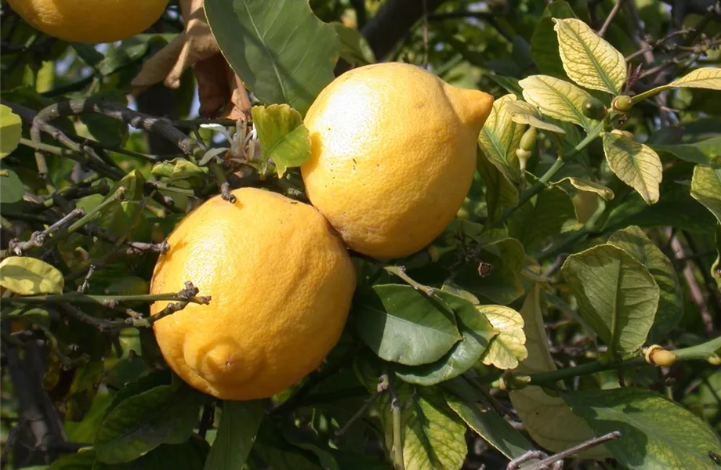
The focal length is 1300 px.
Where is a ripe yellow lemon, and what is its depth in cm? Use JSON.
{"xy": [252, 294], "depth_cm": 44.2}
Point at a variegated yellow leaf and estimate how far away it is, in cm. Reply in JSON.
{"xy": [502, 139], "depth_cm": 51.0}
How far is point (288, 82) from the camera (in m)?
0.500
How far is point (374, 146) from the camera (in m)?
0.452
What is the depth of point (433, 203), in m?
0.456
